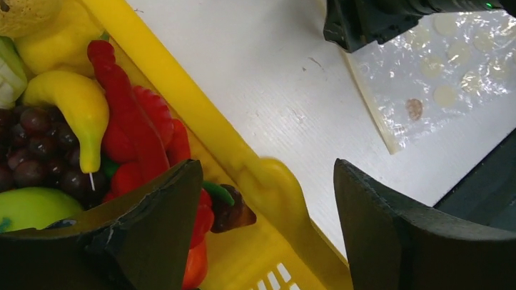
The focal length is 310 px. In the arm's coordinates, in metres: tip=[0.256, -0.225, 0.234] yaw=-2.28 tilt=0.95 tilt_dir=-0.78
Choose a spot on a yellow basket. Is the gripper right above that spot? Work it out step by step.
Yellow basket: at (176, 91)
Spot straight below the gripper: (262, 170)
Offset right in the picture ≈ -0.038 m
Offset up in the picture ≈ 0.033 m
Picture right, in the arm's axes = (cos(yaw), sin(yaw)) = (cos(-2.28), sin(-2.28)) = (-0.651, -0.759)
Picture up, in the arm's axes = (-sin(yaw), cos(yaw)) = (0.759, -0.651)
Move = offset right * picture right + offset up * picture up = -0.038 * (-0.651, -0.759) + 0.033 * (0.759, -0.651) = (0.050, 0.007) m
Goal = tip + move = (0.256, -0.225) + (0.050, 0.007) = (0.306, -0.218) m
Distance to move = sqrt(0.050^2 + 0.007^2) = 0.050 m
Lined up (within 0.02 m)? 0.050 >= 0.02, so no
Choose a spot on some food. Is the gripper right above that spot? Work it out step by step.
Food: at (130, 133)
Spot straight below the gripper: (262, 170)
Offset right in the picture ≈ -0.096 m
Offset up in the picture ≈ 0.024 m
Picture right, in the arm's axes = (cos(yaw), sin(yaw)) = (cos(-2.28), sin(-2.28)) = (-0.651, -0.759)
Picture up, in the arm's axes = (-sin(yaw), cos(yaw)) = (0.759, -0.651)
Move = offset right * picture right + offset up * picture up = -0.096 * (-0.651, -0.759) + 0.024 * (0.759, -0.651) = (0.081, 0.057) m
Goal = tip + move = (0.256, -0.225) + (0.081, 0.057) = (0.337, -0.168) m
Distance to move = sqrt(0.081^2 + 0.057^2) = 0.099 m
Lined up (within 0.02 m)? 0.099 >= 0.02, so no
